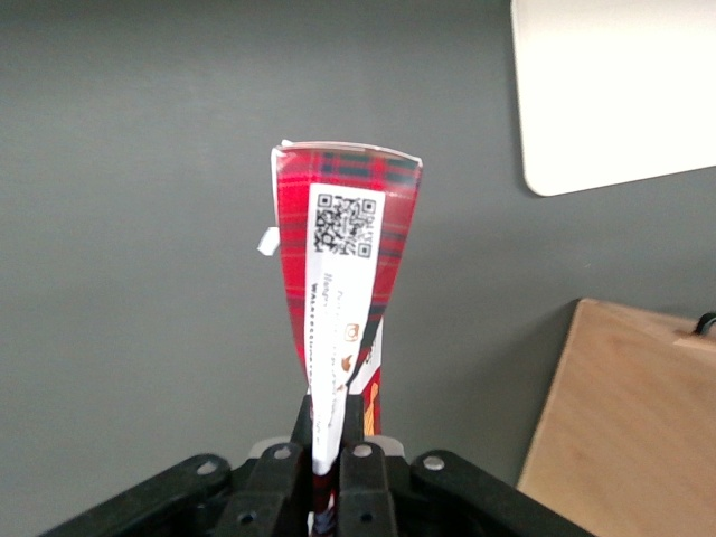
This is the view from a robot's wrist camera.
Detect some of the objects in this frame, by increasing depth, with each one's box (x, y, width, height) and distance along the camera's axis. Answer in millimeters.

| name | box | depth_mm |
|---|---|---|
| wooden board | [518, 299, 198, 238] | 480 |
| wooden board | [511, 0, 205, 196] | 557 |

